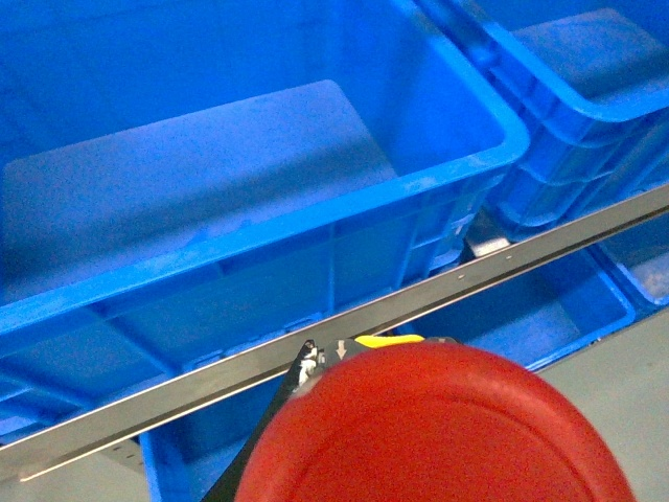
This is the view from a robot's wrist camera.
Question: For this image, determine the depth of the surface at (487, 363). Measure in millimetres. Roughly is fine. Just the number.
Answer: 82

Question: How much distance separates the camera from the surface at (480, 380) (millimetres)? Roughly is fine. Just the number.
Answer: 84

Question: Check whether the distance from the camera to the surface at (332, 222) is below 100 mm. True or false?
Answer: false

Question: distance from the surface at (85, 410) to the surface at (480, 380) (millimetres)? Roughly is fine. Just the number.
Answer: 326

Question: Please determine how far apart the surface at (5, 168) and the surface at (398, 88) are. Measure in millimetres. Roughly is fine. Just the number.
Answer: 425

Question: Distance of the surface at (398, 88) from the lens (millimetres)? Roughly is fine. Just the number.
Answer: 390

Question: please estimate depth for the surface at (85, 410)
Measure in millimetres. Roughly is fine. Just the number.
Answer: 309

